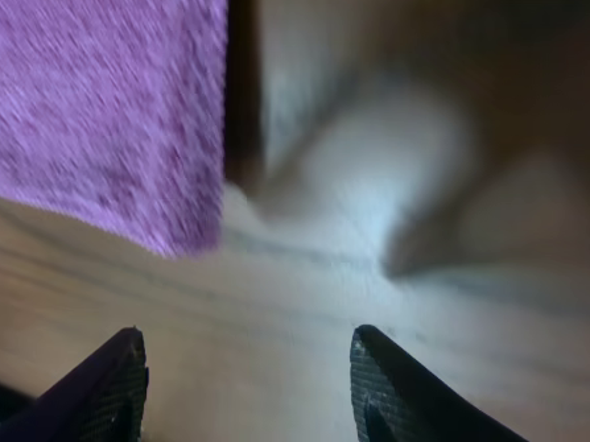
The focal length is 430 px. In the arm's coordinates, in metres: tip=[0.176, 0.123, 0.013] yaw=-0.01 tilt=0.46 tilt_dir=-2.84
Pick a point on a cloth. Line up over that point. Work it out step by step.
Cloth: at (25, 78)
Spot straight below the gripper: (287, 279)
Gap right in the image ~ -0.078 m
Gap up in the image ~ 0.046 m
Image right, in the arm's axes = (cos(yaw), sin(yaw)) = (cos(-0.01), sin(-0.01)) = (1.000, -0.010)
Image up, in the arm's axes = (-sin(yaw), cos(yaw)) = (0.010, 1.000)
Move = gap right * image right + gap up * image up = -0.078 * (1.000, -0.010) + 0.046 * (0.010, 1.000) = (-0.078, 0.047) m
Target = tip + move = (0.176, 0.123) + (-0.078, 0.047) = (0.098, 0.170) m
Distance to move = sqrt((-0.078)**2 + 0.047**2) = 0.091 m
Lined up before the move (within 0.02 m)? 0.091 >= 0.02, so no
